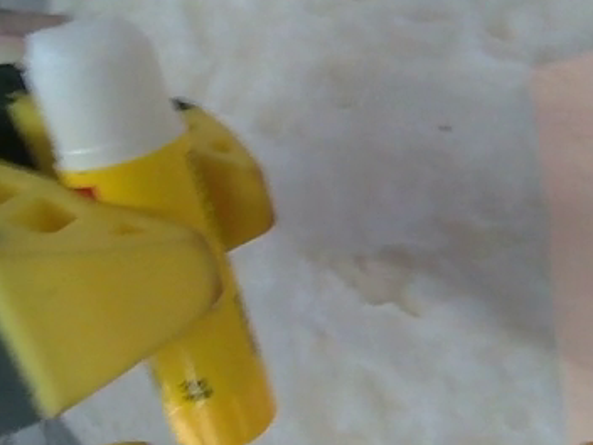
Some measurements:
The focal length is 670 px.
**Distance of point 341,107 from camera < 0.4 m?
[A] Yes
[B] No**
A

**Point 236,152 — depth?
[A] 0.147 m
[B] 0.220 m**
A

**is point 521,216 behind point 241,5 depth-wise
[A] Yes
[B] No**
B

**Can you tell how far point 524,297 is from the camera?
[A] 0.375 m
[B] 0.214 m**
B

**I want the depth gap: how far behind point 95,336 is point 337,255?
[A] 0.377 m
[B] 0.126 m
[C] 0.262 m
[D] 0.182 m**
D

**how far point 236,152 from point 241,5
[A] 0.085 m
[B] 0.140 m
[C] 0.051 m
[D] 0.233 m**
D

